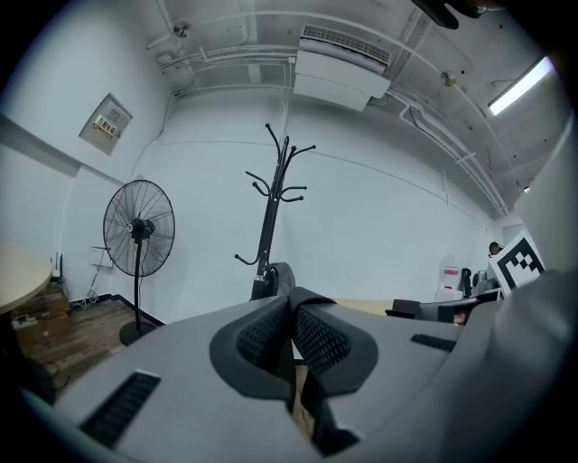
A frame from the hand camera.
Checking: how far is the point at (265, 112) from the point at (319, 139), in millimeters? 778
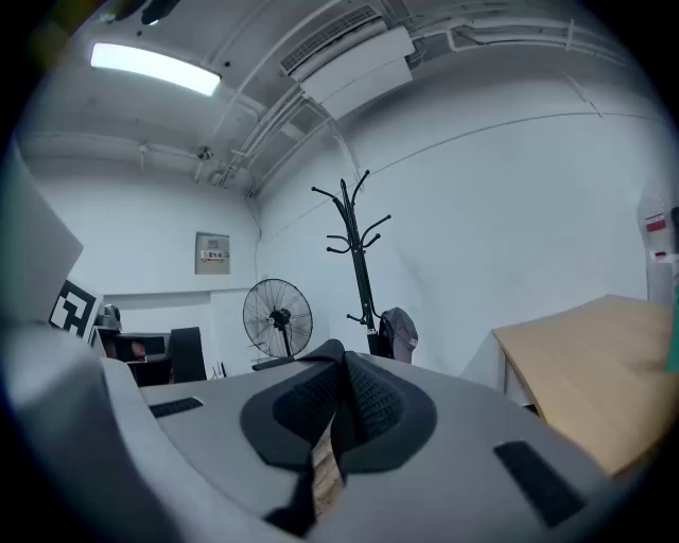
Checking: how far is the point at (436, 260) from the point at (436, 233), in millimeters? 193
